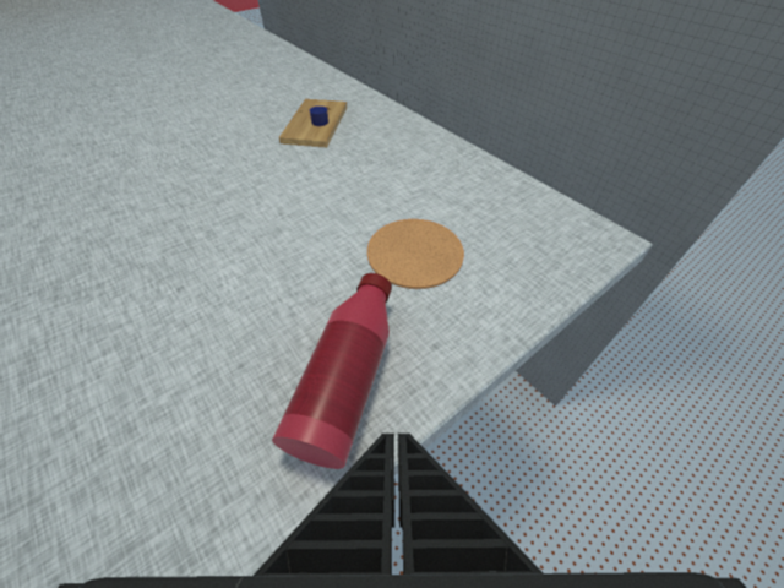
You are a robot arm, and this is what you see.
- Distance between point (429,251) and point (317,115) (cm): 30.0
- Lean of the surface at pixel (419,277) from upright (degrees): 90
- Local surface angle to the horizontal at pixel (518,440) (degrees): 0
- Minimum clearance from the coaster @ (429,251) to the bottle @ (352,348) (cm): 2.6
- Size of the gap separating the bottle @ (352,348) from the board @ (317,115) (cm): 28.6
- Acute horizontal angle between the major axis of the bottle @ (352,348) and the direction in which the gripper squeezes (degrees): 74
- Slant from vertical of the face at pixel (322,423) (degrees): 71
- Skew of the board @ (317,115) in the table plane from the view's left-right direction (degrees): 81
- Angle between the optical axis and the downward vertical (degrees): 39
